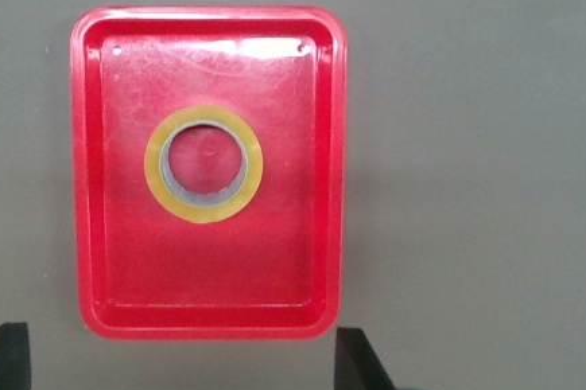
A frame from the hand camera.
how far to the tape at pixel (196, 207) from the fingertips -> Straight-line range from the fingertips to the tape at pixel (196, 207): 33.0 centimeters.
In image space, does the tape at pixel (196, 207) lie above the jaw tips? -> Yes.
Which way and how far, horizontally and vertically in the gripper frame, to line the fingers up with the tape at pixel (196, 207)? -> The sideways and vertical offset from the gripper's axis to the tape at pixel (196, 207) is 1.0 centimeters left and 3.3 centimeters down.
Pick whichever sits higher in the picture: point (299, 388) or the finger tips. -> In the picture, the finger tips appear higher than point (299, 388).
